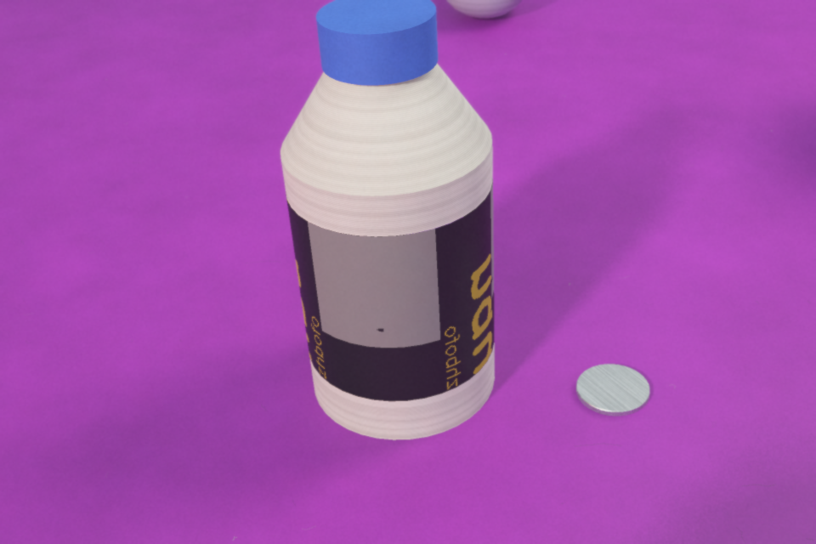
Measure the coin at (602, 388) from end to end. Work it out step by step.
Actual span ≈ 2.2 cm
Opposite edges: (576, 385), (649, 394)
Span in the image = sqrt((649 - 576)^2 + (394 - 385)^2) = 74 px
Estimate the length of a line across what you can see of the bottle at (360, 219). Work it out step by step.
Actual span ≈ 5.4 cm
Opposite edges: (290, 221), (492, 217)
Span in the image = sqrt((492 - 290)^2 + (221 - 217)^2) = 202 px
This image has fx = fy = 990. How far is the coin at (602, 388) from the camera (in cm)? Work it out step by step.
Distance from the camera = focal length * actual span / span in the image = 990 * 2.2 / 74 = 29.4 cm
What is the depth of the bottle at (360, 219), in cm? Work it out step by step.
Distance from the camera = focal length * actual span / span in the image = 990 * 5.4 / 202 = 26.5 cm
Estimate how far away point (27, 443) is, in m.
0.30
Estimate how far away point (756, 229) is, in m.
0.37
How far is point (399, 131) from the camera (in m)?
0.24
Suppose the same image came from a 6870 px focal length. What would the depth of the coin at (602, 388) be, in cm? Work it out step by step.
Distance from the camera = focal length * actual span / span in the image = 6870 * 2.2 / 74 = 204.2 cm
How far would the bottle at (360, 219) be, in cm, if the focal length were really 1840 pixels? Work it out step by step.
Distance from the camera = focal length * actual span / span in the image = 1840 * 5.4 / 202 = 49.2 cm
